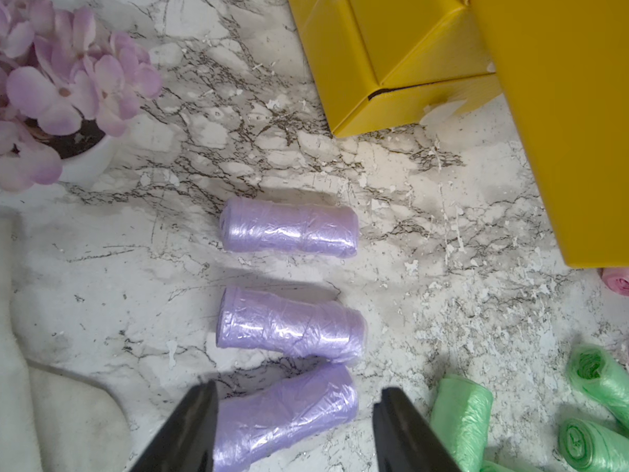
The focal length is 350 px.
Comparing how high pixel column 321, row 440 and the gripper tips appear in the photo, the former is lower.
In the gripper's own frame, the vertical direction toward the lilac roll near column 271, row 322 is down.
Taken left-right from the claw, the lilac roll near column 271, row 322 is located 1.3 cm left.
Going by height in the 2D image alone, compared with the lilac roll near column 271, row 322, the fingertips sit lower.
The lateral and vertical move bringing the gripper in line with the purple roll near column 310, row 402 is 1.1 cm right and 12.0 cm down.
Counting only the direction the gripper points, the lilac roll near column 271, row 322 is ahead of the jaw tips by 10.6 cm.
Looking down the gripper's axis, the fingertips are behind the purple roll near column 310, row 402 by 8.3 cm.
